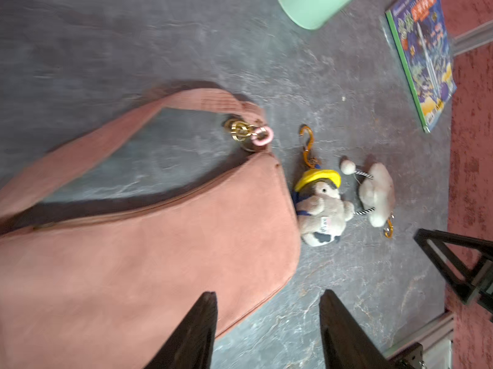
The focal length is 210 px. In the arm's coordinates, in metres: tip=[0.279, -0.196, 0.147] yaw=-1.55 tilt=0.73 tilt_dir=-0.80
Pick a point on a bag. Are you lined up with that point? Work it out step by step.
Bag: pixel (88, 288)
Where the gripper would land if it went straight down: (198, 240)
Offset right in the picture: about -0.079 m
Offset up in the picture: about -0.021 m
Picture right, in the arm's axes = (cos(yaw), sin(yaw)) = (cos(-1.55), sin(-1.55)) = (0.021, -1.000)
Picture up, in the arm's axes = (-sin(yaw), cos(yaw)) = (1.000, 0.021)
Move = offset right * picture right + offset up * picture up = -0.079 * (0.021, -1.000) + (-0.021) * (1.000, 0.021) = (-0.023, 0.079) m
Target = tip + move = (0.279, -0.196) + (-0.023, 0.079) = (0.256, -0.117) m
Distance to move = sqrt((-0.023)^2 + 0.079^2) = 0.082 m
Lined up (within 0.02 m)? 0.082 >= 0.02, so no
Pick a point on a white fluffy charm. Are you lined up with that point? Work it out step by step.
White fluffy charm: pixel (375, 190)
Where the gripper would land if it went straight down: (198, 240)
Offset right in the picture: about 0.269 m
Offset up in the picture: about 0.040 m
Picture right, in the arm's axes = (cos(yaw), sin(yaw)) = (cos(-1.55), sin(-1.55)) = (0.021, -1.000)
Picture up, in the arm's axes = (-sin(yaw), cos(yaw)) = (1.000, 0.021)
Move = offset right * picture right + offset up * picture up = 0.269 * (0.021, -1.000) + 0.040 * (1.000, 0.021) = (0.046, -0.268) m
Target = tip + move = (0.279, -0.196) + (0.046, -0.268) = (0.325, -0.464) m
Distance to move = sqrt(0.046^2 + (-0.268)^2) = 0.272 m
Lined up (within 0.02 m)? 0.272 >= 0.02, so no
